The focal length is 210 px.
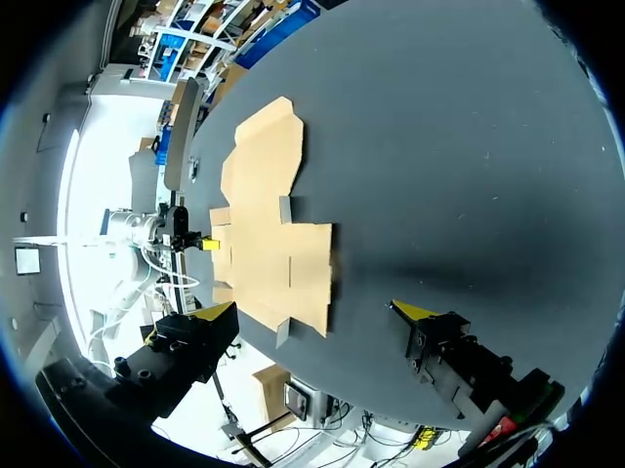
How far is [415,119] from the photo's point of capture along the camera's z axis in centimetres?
16.5

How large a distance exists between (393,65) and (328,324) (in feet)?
1.089

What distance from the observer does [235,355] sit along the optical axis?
2275 millimetres

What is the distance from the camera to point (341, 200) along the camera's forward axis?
0.230 m

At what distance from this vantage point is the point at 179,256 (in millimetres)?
1272

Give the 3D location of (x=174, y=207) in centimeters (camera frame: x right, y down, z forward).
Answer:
(-35.1, -6.7, 42.6)

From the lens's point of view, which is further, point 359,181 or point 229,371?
point 229,371

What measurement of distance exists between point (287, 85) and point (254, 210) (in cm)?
23.9

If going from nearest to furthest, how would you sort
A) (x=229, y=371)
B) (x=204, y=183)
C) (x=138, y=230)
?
1. (x=138, y=230)
2. (x=204, y=183)
3. (x=229, y=371)

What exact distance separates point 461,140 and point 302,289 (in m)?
0.254

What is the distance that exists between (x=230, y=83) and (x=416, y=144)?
2.119 metres

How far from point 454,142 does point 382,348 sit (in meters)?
0.222

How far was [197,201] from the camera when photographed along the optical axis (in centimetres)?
61.2

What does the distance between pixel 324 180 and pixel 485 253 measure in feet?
0.639

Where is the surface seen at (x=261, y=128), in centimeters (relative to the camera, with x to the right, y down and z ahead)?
(-10.1, -20.0, 34.2)

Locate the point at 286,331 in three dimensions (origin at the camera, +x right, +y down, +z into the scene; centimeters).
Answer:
(-4.3, 15.2, 29.2)

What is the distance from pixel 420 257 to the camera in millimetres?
171

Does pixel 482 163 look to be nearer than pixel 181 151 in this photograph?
Yes

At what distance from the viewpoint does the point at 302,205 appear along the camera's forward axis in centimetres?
27.2

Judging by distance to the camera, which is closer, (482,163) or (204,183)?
(482,163)

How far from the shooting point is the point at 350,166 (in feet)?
0.723

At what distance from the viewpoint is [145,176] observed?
223.5 cm

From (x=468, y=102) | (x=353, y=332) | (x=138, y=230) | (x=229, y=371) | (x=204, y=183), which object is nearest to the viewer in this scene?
(x=468, y=102)
